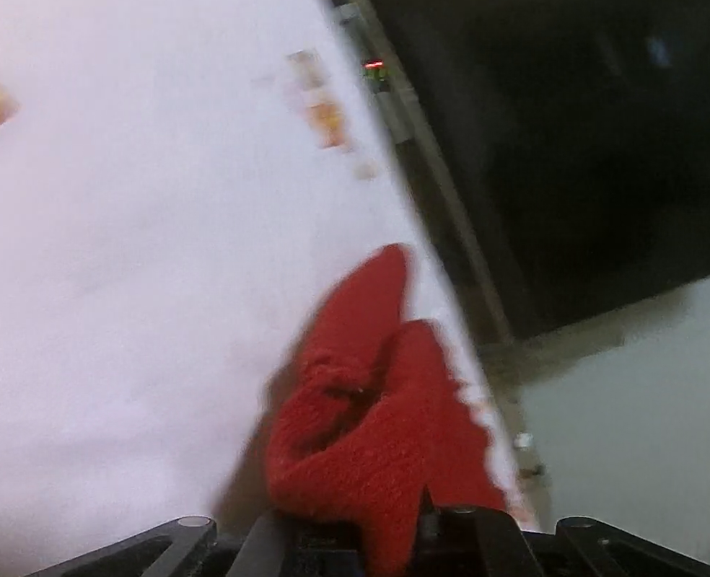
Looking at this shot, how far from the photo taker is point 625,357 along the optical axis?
109.3cm

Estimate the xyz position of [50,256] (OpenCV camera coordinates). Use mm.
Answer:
(-56, -7, 87)

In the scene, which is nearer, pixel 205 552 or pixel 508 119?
pixel 205 552

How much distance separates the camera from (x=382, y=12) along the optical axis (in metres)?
0.777

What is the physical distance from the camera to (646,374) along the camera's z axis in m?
1.089

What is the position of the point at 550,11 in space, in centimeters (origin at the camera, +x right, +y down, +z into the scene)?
(29.1, -43.7, 71.3)

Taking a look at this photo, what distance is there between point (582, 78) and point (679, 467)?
96.5 cm

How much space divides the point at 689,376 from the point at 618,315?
9.67 inches

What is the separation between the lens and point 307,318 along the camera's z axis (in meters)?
0.181

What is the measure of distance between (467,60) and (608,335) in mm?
590

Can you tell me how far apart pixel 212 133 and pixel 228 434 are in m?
0.095

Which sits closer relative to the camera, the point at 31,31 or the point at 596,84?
the point at 31,31

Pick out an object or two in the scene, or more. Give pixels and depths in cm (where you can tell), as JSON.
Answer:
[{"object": "red garment", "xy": [377, 434]}, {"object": "bedsheet", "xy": [60, 218], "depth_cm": 9.2}]

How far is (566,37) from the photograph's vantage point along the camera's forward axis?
721 millimetres

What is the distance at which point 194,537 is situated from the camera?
7.9 centimetres

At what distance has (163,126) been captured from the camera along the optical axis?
0.451 ft

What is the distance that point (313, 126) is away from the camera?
27.1cm

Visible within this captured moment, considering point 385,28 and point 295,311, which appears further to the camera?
point 385,28
